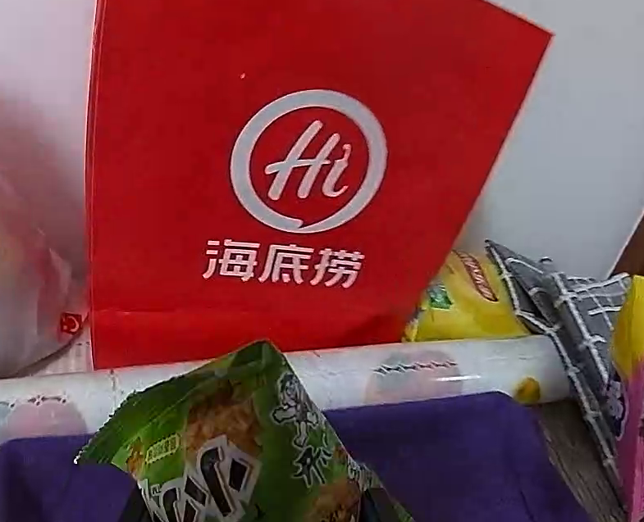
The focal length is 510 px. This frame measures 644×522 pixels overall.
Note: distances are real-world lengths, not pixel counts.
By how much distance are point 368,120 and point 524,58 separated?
0.10m

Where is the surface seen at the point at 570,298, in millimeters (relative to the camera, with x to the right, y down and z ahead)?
(211, 22, 390)

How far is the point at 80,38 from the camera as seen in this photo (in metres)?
0.28

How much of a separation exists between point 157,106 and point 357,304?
0.18m

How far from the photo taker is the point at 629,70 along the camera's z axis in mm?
462

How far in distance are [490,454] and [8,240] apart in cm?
33.5

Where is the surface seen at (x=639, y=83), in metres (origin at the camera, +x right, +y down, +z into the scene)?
(0.367, -0.225, 0.477)

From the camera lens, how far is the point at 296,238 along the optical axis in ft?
0.94

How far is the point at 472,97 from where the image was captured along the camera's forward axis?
0.849ft

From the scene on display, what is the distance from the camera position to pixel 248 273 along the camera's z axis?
291 millimetres

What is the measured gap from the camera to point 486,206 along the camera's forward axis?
50.5 centimetres

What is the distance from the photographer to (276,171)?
0.848ft

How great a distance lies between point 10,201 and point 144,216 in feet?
0.29

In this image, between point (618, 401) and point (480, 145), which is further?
point (480, 145)

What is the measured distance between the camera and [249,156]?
24.9 cm

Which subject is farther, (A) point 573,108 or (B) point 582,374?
(A) point 573,108

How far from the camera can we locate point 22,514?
17.8 centimetres

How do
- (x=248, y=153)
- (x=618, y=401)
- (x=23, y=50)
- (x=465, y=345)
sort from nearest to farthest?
(x=618, y=401), (x=248, y=153), (x=23, y=50), (x=465, y=345)

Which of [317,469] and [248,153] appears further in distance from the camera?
[248,153]

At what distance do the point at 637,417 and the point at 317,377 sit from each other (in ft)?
0.59

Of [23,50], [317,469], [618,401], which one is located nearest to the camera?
[317,469]

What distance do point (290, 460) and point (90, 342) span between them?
27.2cm

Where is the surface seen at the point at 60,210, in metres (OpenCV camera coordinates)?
(-0.188, -0.045, 0.335)
